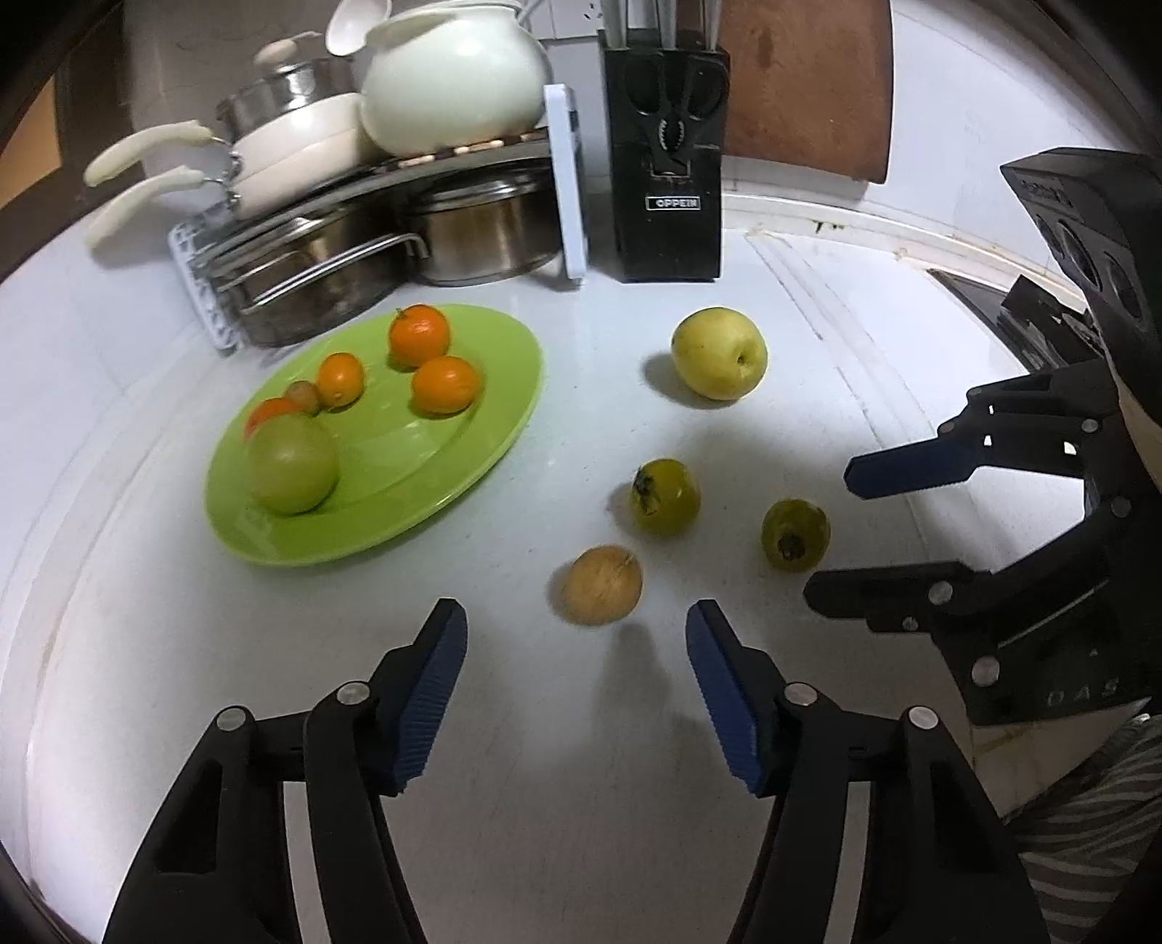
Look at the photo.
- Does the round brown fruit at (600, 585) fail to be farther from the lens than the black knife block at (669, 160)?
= yes
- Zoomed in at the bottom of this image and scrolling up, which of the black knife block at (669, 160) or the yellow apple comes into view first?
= the yellow apple
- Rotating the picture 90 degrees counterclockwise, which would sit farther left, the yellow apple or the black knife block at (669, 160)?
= the black knife block
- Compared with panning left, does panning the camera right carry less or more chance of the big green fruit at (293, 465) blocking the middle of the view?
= less
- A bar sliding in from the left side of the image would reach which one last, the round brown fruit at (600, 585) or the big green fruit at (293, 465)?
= the round brown fruit
